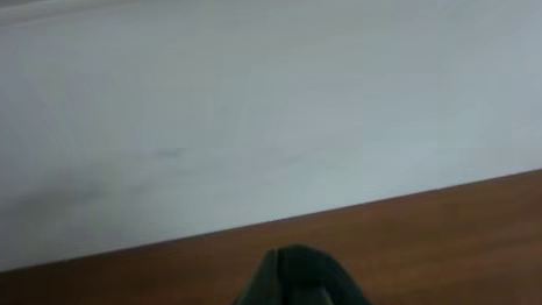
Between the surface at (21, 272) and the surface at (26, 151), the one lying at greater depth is the surface at (21, 272).
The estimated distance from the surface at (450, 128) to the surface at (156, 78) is 381 millimeters.
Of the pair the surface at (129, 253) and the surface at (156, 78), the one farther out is the surface at (129, 253).
